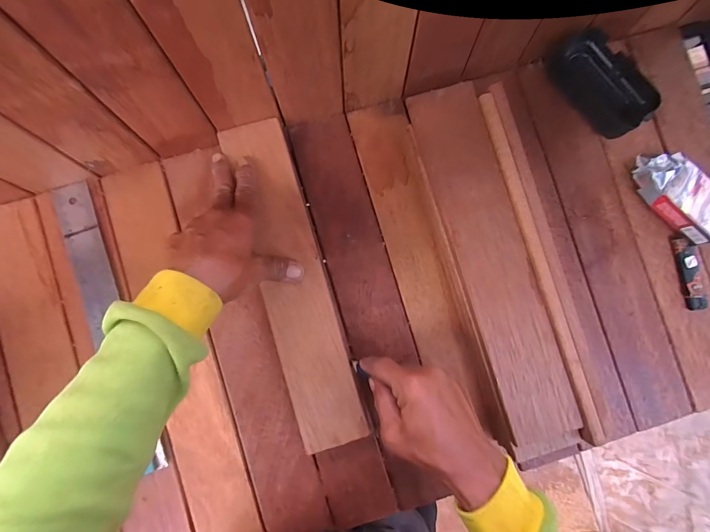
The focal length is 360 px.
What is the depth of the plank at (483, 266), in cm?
33.1
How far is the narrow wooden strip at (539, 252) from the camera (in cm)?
32.7
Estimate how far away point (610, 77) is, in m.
0.36
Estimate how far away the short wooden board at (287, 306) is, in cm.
35.7
